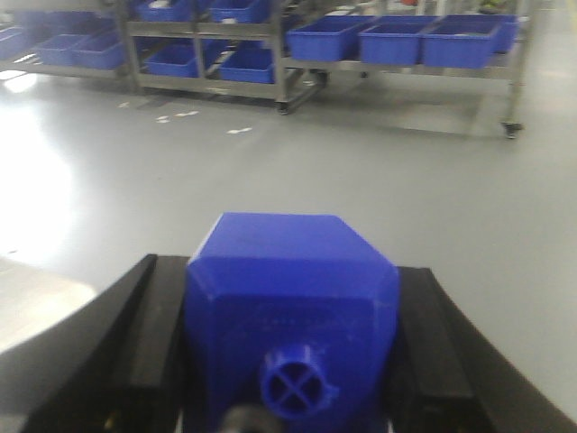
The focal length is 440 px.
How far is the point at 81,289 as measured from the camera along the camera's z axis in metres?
0.53

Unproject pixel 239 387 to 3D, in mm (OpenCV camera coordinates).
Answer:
(-7, 36, 83)

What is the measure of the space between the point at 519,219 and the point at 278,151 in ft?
3.46

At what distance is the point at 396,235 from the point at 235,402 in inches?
76.21

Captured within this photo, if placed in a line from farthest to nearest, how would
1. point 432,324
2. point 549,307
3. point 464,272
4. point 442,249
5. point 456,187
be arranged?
point 456,187, point 442,249, point 464,272, point 549,307, point 432,324

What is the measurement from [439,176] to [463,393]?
2.42 metres

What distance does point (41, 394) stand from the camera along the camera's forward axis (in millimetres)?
60

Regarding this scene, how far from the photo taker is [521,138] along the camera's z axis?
2629 mm

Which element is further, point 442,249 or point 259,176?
point 259,176

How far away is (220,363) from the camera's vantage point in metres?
0.08

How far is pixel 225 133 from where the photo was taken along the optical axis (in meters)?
2.76

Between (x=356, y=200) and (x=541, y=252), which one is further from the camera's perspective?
(x=356, y=200)

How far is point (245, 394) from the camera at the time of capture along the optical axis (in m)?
0.08

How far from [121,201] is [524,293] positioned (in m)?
1.23

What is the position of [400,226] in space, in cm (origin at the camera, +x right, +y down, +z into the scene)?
(55.2, 14.0, 197.8)

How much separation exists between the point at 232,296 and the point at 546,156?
2745mm

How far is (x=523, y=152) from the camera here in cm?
249.0

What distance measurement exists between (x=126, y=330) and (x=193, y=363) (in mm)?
14

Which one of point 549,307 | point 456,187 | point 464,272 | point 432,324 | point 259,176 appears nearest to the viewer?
point 432,324

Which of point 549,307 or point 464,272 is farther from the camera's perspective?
point 464,272

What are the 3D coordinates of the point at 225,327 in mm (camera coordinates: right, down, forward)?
(-9, 24, 80)

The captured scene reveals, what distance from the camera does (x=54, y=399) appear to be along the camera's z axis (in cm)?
6.0

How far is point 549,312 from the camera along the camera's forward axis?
1.21 meters
